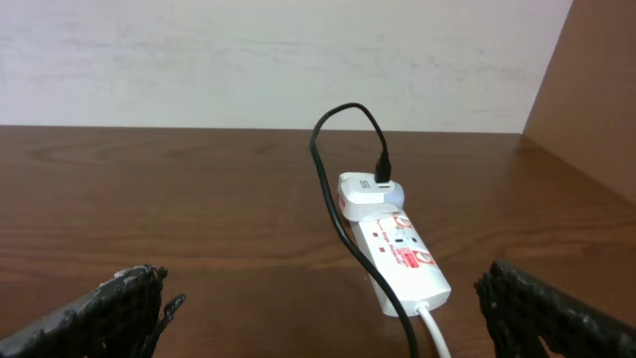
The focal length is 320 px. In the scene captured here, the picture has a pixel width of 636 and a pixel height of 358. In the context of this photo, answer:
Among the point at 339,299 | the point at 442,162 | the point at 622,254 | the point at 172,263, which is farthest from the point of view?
the point at 442,162

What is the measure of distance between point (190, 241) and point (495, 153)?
0.549 metres

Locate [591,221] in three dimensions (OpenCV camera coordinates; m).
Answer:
(0.378, 0.060, 0.436)

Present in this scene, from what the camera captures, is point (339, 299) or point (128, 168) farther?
point (128, 168)

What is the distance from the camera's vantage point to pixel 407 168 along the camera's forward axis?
52.7 centimetres

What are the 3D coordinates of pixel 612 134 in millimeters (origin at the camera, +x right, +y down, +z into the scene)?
(475, -68, 510)

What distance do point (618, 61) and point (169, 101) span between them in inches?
28.78

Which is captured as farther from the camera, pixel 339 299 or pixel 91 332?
pixel 339 299

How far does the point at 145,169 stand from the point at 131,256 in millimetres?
181

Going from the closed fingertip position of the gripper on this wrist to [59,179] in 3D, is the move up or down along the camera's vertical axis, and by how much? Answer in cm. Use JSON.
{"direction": "up", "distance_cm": 3.2}

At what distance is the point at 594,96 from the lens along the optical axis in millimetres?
537

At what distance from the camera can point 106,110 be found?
0.562 meters

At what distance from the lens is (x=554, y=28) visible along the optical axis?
0.595 metres

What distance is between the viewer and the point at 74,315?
0.065 metres

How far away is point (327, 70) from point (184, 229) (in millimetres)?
373

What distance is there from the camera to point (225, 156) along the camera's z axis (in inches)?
20.37

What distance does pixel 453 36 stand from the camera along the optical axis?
1.896 ft

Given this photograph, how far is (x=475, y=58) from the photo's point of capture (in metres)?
0.606

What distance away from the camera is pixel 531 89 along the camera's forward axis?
2.148ft

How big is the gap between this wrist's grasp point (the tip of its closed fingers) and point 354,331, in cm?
20.2

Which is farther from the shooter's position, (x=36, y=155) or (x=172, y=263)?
(x=36, y=155)

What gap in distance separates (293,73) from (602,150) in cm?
53.5

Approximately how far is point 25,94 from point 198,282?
1.628ft

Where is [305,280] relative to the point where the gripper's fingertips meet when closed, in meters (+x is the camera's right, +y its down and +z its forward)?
(-0.009, 0.066, 0.218)

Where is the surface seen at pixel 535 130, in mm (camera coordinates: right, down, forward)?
(459, -97, 667)

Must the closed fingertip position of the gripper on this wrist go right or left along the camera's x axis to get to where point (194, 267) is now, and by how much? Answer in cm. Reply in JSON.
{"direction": "left", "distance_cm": 12.0}

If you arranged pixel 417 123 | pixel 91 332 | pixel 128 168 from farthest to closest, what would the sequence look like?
pixel 417 123, pixel 128 168, pixel 91 332
